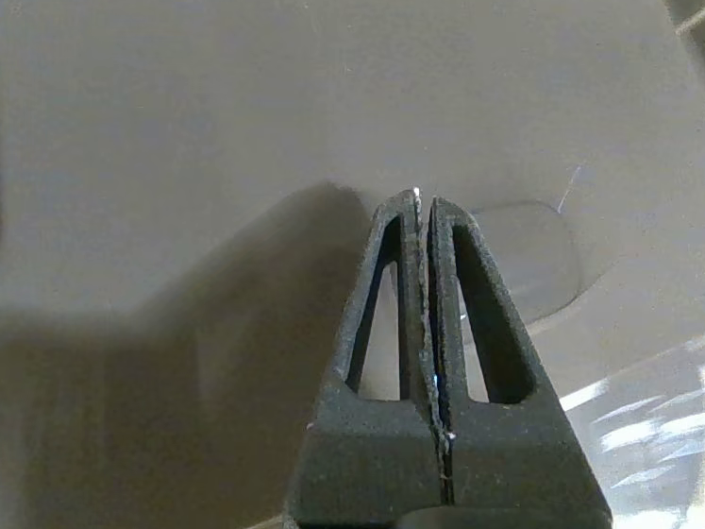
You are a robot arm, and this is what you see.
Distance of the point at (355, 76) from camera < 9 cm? no
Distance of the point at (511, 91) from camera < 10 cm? no
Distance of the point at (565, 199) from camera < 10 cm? no
